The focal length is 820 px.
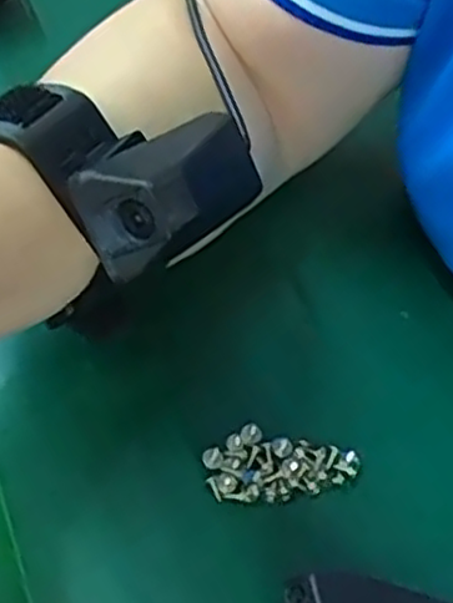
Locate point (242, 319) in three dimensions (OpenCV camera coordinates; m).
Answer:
(0.006, 0.007, 0.331)

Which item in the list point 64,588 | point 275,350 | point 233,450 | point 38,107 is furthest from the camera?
point 275,350

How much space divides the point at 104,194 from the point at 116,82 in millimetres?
125

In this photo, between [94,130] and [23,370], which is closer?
[94,130]

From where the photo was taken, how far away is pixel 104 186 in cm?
21.3

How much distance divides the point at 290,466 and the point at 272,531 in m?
0.024

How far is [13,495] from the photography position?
0.285 metres

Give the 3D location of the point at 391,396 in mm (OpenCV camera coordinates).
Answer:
(63, 36, 321)

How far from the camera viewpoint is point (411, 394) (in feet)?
1.061

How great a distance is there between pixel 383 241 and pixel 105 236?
0.178 meters

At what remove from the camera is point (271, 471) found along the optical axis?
0.954 ft

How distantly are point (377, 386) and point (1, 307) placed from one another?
0.157 meters

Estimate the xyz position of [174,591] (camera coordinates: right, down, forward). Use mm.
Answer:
(-17, 91, 265)

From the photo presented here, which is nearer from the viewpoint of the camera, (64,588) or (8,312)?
(8,312)

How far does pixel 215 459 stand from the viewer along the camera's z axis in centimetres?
29.1

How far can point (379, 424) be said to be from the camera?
1.021 feet

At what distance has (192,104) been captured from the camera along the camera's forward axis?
35.0cm

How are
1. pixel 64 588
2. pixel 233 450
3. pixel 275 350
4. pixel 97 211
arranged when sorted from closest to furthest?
pixel 97 211 → pixel 64 588 → pixel 233 450 → pixel 275 350

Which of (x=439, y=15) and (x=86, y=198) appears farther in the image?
(x=439, y=15)

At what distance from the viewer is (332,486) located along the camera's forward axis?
0.959 feet

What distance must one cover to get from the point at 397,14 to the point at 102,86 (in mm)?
116

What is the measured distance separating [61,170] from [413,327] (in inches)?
6.75

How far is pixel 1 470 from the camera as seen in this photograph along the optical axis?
28.9cm
